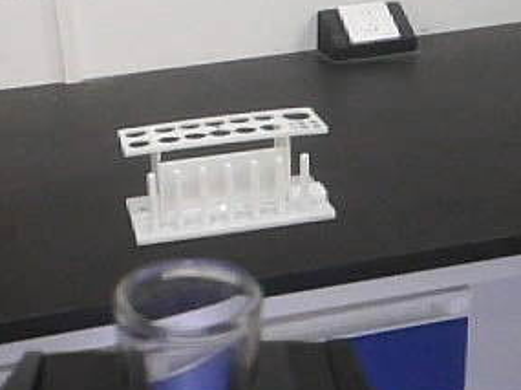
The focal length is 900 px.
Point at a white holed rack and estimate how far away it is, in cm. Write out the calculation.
Location: (244, 189)
Edge pixels: (220, 115), (235, 231)
Size in the image = sqrt((235 - 220)^2 + (231 - 115)^2) = 117 px
Real size: about 13.0 cm
Distance from the camera = focal length * real size / size in the image = 900 * 13.0 / 117 = 100.0 cm
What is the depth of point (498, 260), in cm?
90.8
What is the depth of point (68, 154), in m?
1.180
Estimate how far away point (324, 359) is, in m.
0.106
